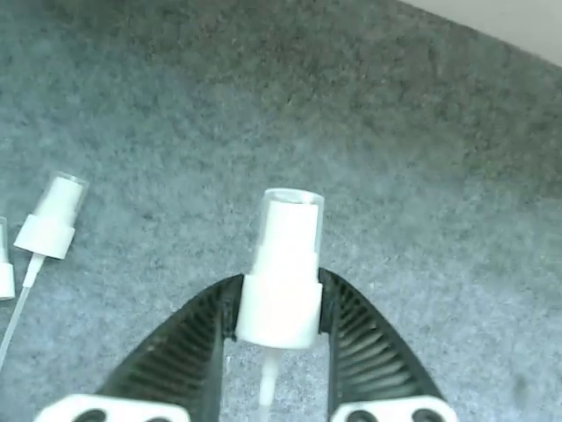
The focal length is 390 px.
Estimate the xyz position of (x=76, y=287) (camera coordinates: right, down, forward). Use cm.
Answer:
(-11.3, 4.0, 20.9)

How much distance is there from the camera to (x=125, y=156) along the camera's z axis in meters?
0.22

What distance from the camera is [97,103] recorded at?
224 mm

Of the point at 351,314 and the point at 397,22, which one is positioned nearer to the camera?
the point at 351,314

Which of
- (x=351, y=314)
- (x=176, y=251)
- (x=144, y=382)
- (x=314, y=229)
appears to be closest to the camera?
(x=144, y=382)

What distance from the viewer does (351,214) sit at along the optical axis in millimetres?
238

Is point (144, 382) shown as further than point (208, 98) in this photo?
No

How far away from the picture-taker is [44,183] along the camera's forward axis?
0.21m

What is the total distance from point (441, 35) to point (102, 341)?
274 mm

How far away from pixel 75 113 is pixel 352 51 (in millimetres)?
168

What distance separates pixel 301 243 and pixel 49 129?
17.2cm

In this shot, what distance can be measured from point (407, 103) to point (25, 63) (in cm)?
22.6

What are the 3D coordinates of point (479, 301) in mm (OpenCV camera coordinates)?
(116, 55, 244)

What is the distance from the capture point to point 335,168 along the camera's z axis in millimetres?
241

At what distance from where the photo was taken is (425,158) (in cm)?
25.0

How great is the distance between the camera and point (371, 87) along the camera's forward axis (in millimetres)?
250

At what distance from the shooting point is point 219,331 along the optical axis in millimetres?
103

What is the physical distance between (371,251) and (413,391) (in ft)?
0.52

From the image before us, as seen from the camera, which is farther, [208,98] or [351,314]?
[208,98]

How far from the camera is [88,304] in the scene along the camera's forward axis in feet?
0.68

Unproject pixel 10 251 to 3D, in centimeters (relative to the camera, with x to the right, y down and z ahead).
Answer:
(-14.6, 2.1, 20.6)

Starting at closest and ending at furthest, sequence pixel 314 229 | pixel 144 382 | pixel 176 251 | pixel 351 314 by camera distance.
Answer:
pixel 144 382, pixel 351 314, pixel 314 229, pixel 176 251

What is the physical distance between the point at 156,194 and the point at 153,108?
0.165 ft
